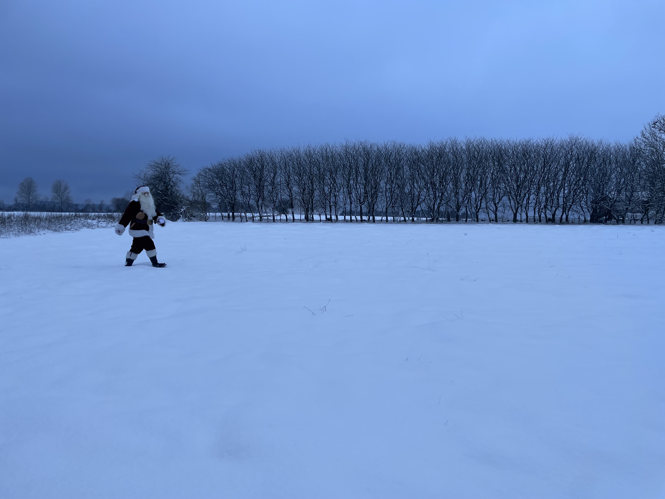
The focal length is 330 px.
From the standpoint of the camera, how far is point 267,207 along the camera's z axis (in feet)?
153

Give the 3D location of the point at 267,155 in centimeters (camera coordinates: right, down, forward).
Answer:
(-888, -1282, 4562)

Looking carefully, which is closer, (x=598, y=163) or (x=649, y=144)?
(x=649, y=144)

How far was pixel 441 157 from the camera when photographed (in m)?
40.2

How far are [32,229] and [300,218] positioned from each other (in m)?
31.3

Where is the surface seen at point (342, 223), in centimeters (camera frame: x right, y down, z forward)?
(108, -298, 3756)

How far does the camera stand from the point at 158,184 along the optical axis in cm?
3797

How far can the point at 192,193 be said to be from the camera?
1820 inches

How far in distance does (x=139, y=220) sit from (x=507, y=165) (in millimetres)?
41482

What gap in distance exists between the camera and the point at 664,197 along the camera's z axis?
2678cm

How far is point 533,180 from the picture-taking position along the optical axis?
38.5 m

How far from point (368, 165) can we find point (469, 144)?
40.1ft

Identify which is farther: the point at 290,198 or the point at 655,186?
the point at 290,198

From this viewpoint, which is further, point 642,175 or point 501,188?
point 501,188

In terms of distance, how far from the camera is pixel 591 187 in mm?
37125

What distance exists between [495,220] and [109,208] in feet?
207

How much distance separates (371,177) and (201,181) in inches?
958

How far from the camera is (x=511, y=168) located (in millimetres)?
38875

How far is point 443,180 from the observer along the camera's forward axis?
40.6m

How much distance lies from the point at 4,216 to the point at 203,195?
25003 mm

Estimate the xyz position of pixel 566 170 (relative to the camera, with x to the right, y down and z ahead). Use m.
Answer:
(25.95, -8.76, 37.09)

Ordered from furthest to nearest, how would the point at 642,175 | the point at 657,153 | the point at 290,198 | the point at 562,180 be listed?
the point at 290,198 > the point at 562,180 > the point at 642,175 > the point at 657,153

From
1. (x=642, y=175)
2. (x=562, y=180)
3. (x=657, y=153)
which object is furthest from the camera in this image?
(x=562, y=180)
